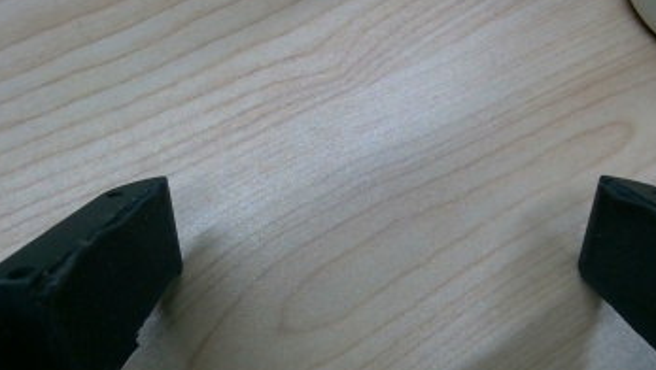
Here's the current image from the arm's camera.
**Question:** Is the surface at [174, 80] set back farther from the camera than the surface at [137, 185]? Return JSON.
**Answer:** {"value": true}

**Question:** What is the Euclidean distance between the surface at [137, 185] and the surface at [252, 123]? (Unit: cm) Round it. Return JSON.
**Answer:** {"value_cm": 4}

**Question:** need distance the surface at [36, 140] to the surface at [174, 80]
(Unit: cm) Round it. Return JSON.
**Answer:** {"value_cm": 4}

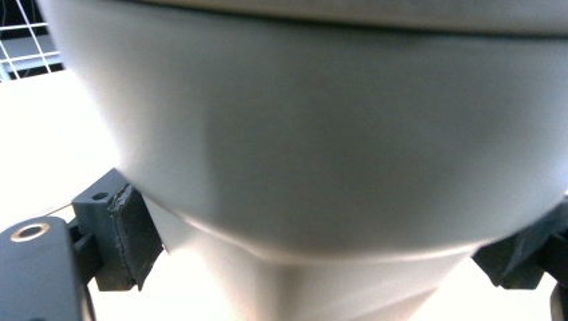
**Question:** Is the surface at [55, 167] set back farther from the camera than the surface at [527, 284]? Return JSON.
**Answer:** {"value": true}

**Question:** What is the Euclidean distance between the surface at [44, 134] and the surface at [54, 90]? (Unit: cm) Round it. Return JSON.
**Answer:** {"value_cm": 11}

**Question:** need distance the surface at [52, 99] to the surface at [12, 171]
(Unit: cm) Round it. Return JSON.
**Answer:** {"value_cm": 13}

